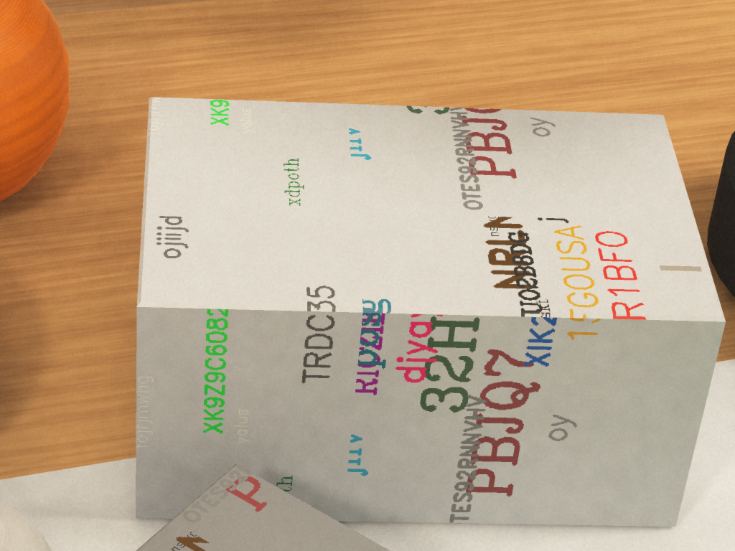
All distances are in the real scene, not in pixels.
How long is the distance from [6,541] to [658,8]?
1.132 ft

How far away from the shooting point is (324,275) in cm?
43.1

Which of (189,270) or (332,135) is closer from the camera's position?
(189,270)

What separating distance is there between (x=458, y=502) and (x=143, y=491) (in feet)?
0.237

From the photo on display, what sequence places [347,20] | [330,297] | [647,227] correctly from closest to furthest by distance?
1. [330,297]
2. [647,227]
3. [347,20]

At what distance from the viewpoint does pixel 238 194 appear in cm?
45.2

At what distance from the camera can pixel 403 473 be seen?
45.4 cm

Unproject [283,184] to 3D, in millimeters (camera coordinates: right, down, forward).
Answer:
(-19, -21, 456)

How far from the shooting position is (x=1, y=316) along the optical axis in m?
0.514

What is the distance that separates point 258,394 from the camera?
1.431ft

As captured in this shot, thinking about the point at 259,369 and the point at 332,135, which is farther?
the point at 332,135

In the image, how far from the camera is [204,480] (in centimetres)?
45.2

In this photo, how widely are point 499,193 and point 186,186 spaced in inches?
2.83

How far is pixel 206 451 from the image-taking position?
44.6 cm

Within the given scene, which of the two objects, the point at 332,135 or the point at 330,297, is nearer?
the point at 330,297

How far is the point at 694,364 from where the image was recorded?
43.8 centimetres

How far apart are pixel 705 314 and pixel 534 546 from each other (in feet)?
0.235

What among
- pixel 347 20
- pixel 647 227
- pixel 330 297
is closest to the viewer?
pixel 330 297

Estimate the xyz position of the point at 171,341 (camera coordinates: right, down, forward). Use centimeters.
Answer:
(-4.2, 1.4, 42.5)

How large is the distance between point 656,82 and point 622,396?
20.6 centimetres

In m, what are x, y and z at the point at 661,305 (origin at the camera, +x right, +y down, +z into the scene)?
(0.064, 0.006, 0.432)

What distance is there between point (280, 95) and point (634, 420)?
19.9 centimetres

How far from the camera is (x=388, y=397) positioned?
0.439 metres
